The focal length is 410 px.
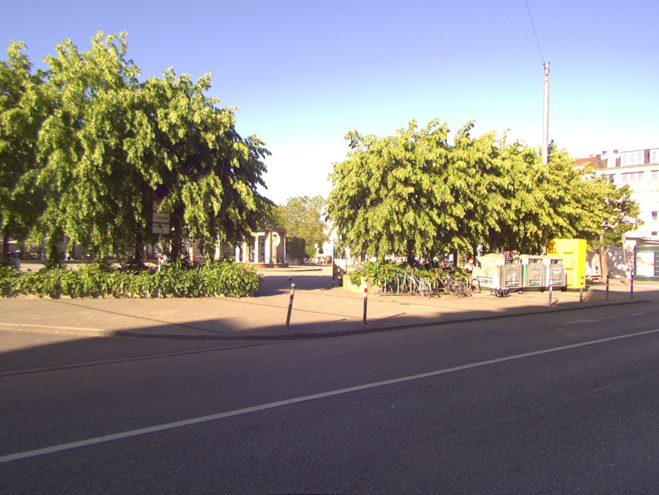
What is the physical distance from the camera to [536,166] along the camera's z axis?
64.2ft

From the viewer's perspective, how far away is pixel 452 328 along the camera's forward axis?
9023mm

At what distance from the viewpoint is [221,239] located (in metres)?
14.4

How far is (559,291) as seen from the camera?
18.1 metres

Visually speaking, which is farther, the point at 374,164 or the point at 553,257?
the point at 553,257

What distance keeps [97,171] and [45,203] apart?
187 cm

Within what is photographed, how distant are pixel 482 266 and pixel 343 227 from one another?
20.5 ft

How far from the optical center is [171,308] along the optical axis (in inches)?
412

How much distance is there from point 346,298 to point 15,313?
922cm

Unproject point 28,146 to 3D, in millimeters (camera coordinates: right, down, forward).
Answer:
(-9133, -2943, 11875)

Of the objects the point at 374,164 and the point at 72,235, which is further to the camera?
the point at 374,164

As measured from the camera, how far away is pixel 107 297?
479 inches

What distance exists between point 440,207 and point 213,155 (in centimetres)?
901

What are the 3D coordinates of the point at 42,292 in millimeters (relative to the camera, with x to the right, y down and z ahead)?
(-8963, 1350, 12217)

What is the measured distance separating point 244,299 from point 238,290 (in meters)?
1.24

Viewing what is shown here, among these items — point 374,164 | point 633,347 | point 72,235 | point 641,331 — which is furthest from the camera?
point 374,164

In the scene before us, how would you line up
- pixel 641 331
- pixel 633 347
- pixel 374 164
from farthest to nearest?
1. pixel 374 164
2. pixel 641 331
3. pixel 633 347

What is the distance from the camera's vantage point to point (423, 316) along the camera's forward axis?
10558 millimetres

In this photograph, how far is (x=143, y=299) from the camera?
1203 cm

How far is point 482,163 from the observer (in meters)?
18.0

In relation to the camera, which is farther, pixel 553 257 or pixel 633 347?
pixel 553 257

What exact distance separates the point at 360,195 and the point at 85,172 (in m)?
10.1

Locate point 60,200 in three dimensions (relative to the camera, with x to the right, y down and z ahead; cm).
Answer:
(-772, -128, 1127)
